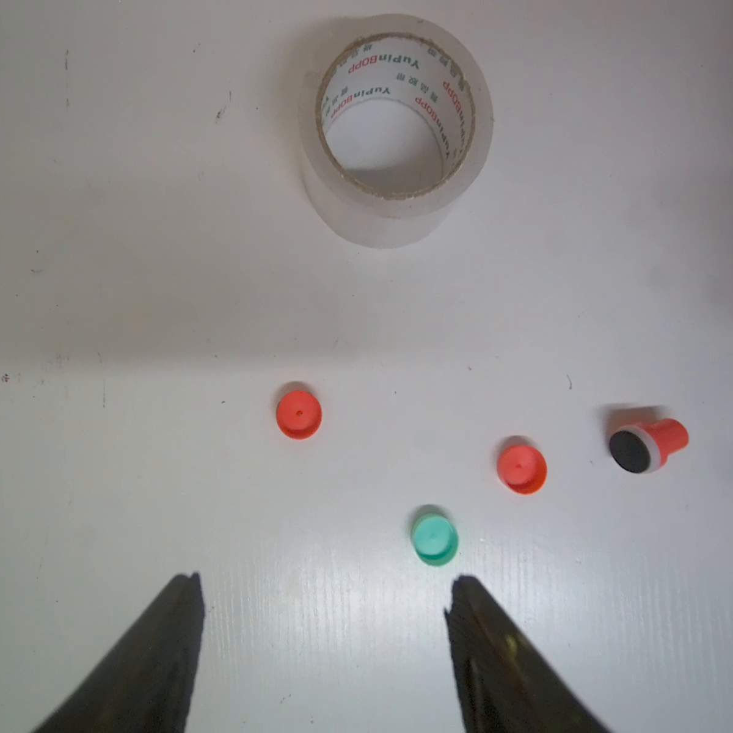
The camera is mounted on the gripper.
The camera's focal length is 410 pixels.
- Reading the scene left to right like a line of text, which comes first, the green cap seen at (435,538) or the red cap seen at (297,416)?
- The red cap.
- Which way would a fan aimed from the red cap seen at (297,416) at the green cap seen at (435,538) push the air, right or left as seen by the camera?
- Right.
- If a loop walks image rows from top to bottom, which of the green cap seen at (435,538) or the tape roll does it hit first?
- The tape roll.
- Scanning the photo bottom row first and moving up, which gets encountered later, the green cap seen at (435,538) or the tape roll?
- The tape roll.
